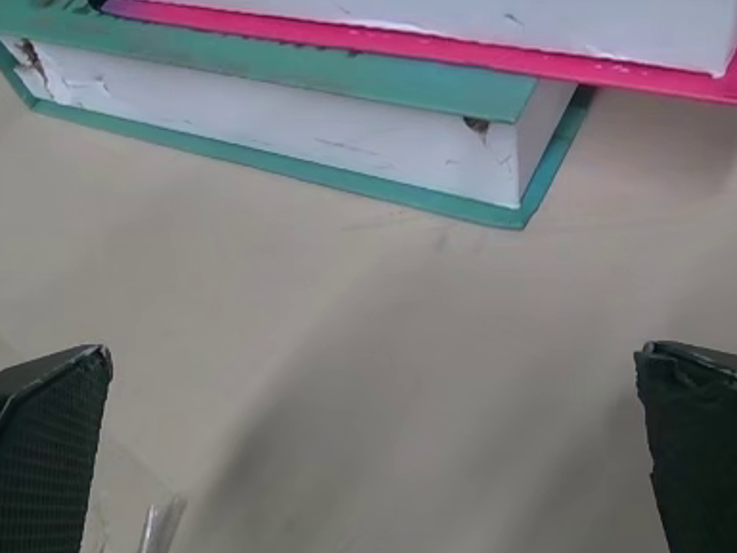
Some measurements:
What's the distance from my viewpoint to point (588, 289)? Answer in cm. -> 14.5 centimeters
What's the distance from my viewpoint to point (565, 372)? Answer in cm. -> 13.5 centimeters
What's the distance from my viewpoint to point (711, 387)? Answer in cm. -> 8.4 centimeters
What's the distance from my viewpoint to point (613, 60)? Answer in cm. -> 14.2 centimeters
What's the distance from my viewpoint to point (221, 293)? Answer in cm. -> 16.3 centimeters
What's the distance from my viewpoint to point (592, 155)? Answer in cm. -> 16.6 centimeters
